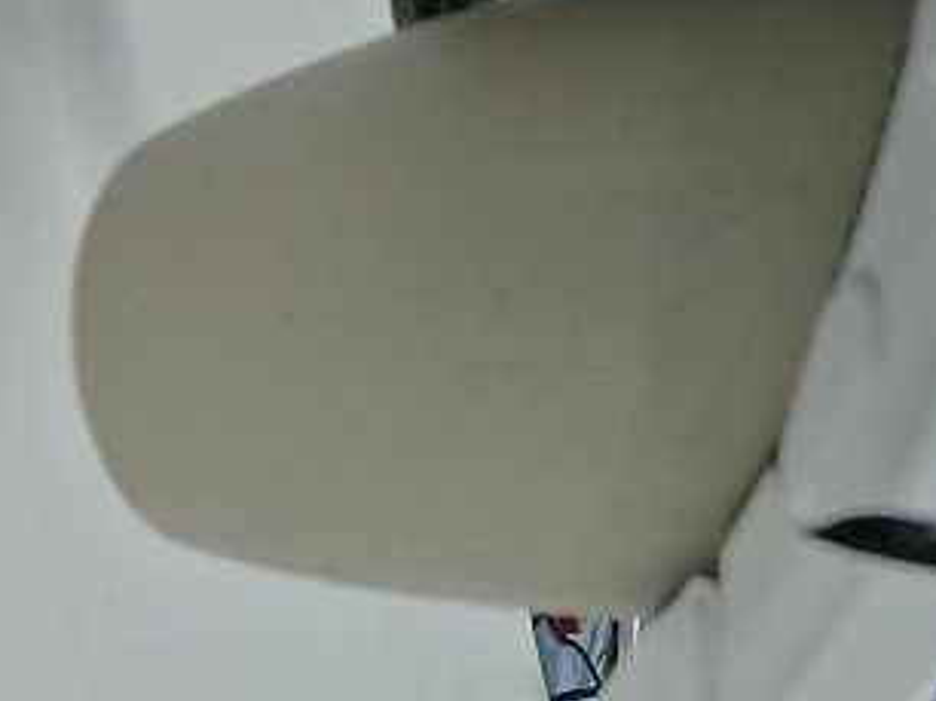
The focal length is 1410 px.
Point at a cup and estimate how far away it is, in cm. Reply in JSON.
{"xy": [500, 359], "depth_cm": 11.6}
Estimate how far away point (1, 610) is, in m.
0.278
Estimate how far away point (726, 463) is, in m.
0.110
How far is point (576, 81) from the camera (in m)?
0.119
